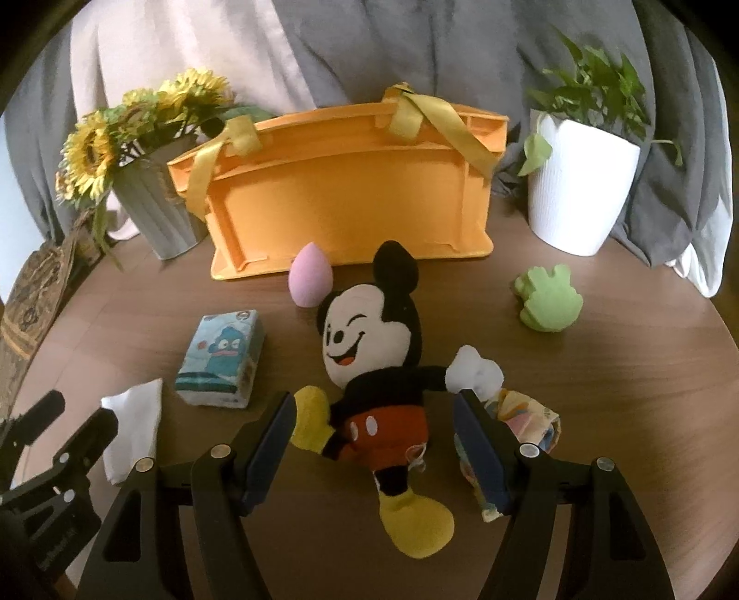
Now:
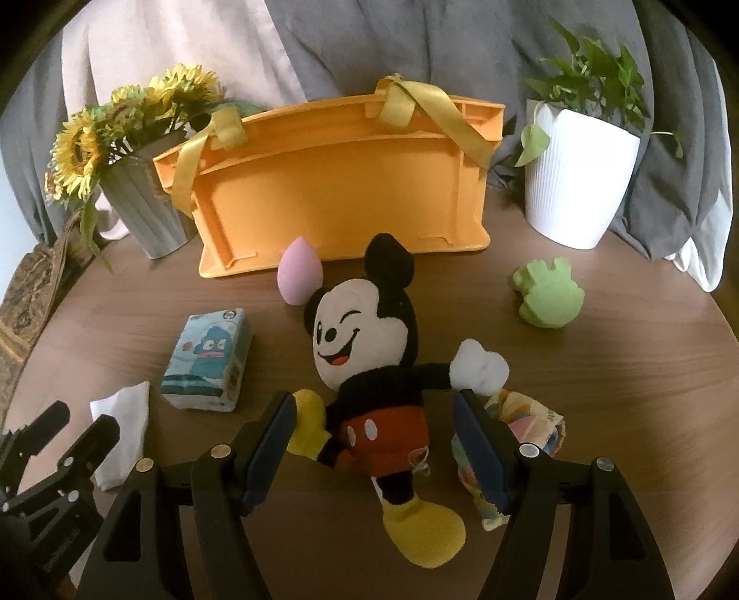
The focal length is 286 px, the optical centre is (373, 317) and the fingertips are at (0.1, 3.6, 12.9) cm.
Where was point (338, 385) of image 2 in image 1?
[345, 384]
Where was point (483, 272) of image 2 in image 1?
[486, 277]
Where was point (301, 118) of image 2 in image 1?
[313, 128]
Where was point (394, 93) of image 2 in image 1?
[402, 106]
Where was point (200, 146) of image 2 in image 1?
[215, 152]
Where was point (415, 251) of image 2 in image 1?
[422, 257]
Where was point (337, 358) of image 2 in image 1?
[344, 358]
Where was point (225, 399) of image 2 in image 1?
[239, 396]
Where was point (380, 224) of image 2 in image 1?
[388, 230]
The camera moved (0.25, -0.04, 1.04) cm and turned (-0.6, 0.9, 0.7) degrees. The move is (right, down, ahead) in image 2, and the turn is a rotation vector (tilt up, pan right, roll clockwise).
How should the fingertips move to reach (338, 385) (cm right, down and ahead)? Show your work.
In image 1: (345, 384)
Lens distortion: small
With the camera's turn undone = (345, 384) rotated by (0.6, -0.9, -0.7) degrees = (341, 381)
Disparity in y = 381 - 385 = -4 px, too small to triangulate
Depth ≈ 13.5 cm
Right of the camera = (x - centre x) · depth / focal length = (338 - 373) · 13.5 / 286 = -1.7 cm
Down from the camera = (y - centre y) · depth / focal length = (385 - 317) · 13.5 / 286 = 3.2 cm
From the fingertips = (right, down, depth) - fingertips = (-1.7, 3.2, 13.5) - (0.1, 3.6, 12.9) = (-1.8, -0.4, 0.6) cm
Would closing now pinch that exact spot? maybe
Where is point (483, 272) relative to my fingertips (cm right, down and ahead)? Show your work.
In image 1: (486, 277)
Lens distortion: small
With the camera's turn undone = (486, 277) rotated by (0.6, -0.9, -0.7) degrees = (480, 273)
Disparity in x = 480 - 483 = -3 px, too small to triangulate
Depth ≈ 23.9 cm
Right of the camera ≈ 9.8 cm
Down from the camera ≈ -4.0 cm
From the fingertips = (right, down, depth) - fingertips = (9.8, -4.0, 23.9) - (0.1, 3.6, 12.9) = (9.7, -7.6, 11.0) cm
Would closing now pinch that exact spot? no
